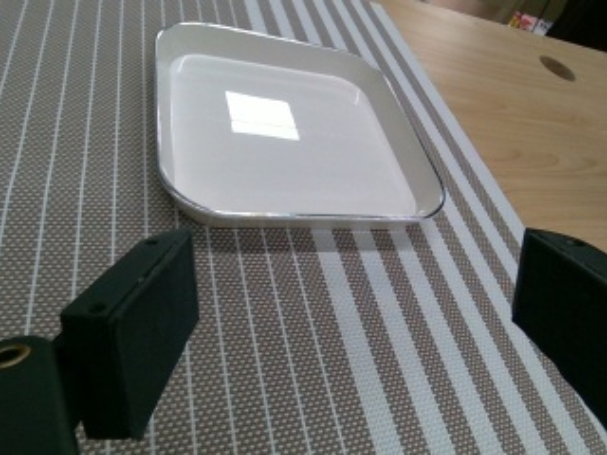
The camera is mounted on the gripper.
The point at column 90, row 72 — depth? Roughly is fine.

223 millimetres.

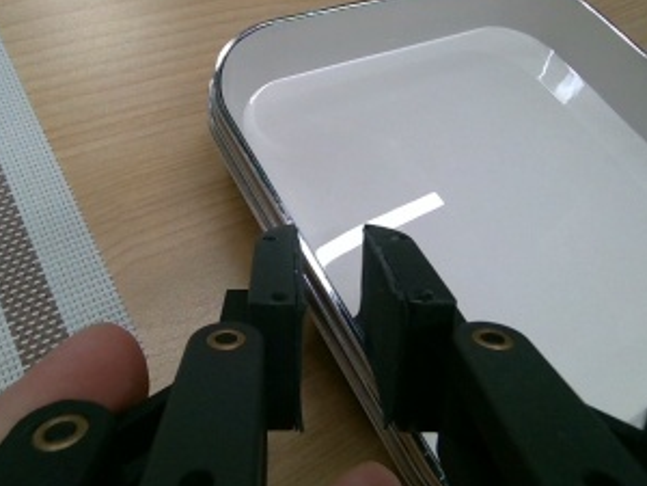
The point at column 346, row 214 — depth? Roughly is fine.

138 millimetres.

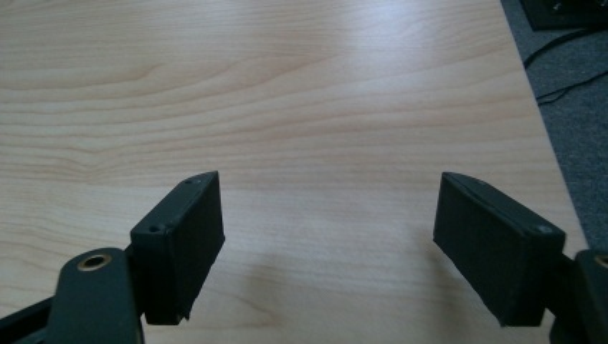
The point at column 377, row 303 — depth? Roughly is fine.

103 millimetres.

